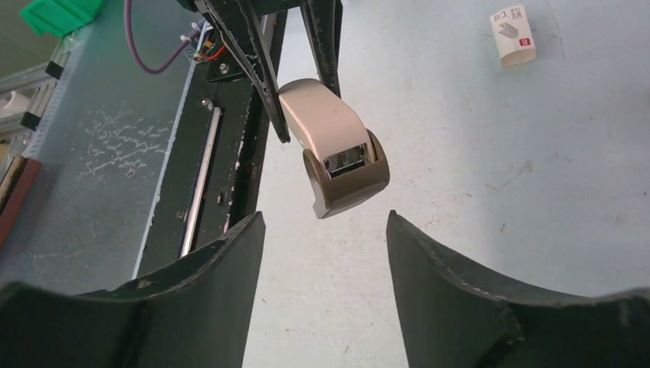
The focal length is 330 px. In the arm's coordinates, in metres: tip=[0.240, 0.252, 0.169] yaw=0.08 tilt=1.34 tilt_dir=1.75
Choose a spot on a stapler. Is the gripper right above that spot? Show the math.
Stapler: at (346, 164)
Going straight down, the gripper lands at: (324, 221)
Offset right in the image ≈ 0.020 m
Offset up in the image ≈ 0.011 m
Image right, in the arm's axes = (cos(yaw), sin(yaw)) = (cos(0.08), sin(0.08)) = (0.997, 0.080)
Image up, in the arm's axes = (-sin(yaw), cos(yaw)) = (-0.080, 0.997)
Move = offset right × image right + offset up × image up = 0.020 × (0.997, 0.080) + 0.011 × (-0.080, 0.997) = (0.019, 0.013) m
Target = tip + move = (0.240, 0.252) + (0.019, 0.013) = (0.259, 0.265) m
Length of the move = √(0.019² + 0.013²) = 0.023 m
Lined up (within 0.02 m)? 0.023 ≥ 0.02, so no
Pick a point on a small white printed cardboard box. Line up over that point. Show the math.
Small white printed cardboard box: at (510, 27)
Going straight down, the gripper lands at: (324, 221)
Offset right in the image ≈ 0.134 m
Offset up in the image ≈ 0.215 m
Image right, in the arm's axes = (cos(yaw), sin(yaw)) = (cos(0.08), sin(0.08)) = (0.997, 0.080)
Image up, in the arm's axes = (-sin(yaw), cos(yaw)) = (-0.080, 0.997)
Move = offset right × image right + offset up × image up = 0.134 × (0.997, 0.080) + 0.215 × (-0.080, 0.997) = (0.116, 0.225) m
Target = tip + move = (0.240, 0.252) + (0.116, 0.225) = (0.356, 0.477) m
Length of the move = √(0.116² + 0.225²) = 0.253 m
Lined up already (within 0.02 m)? 0.253 ≥ 0.02, so no
